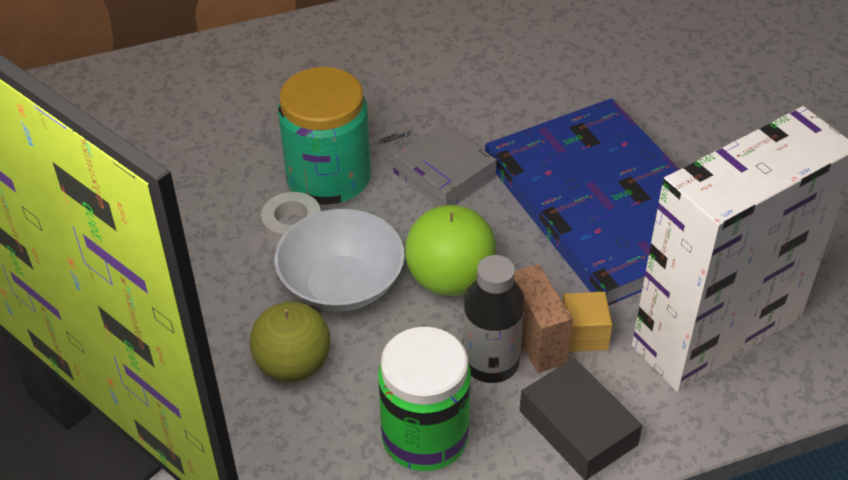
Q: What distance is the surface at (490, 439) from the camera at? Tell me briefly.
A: Around 1.015 meters.
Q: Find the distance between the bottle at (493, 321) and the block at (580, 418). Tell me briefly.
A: They're about 0.106 meters apart.
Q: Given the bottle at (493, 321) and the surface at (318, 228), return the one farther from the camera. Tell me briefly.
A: Farther: the surface at (318, 228)
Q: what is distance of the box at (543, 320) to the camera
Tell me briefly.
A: Roughly 1.020 meters.
